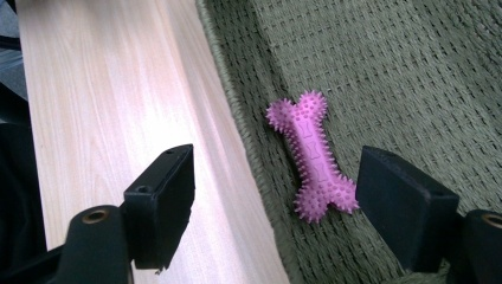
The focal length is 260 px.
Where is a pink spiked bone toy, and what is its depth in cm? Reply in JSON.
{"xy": [295, 120], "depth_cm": 23.7}
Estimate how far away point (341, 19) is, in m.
0.294
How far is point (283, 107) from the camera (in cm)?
24.1
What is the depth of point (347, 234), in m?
0.233
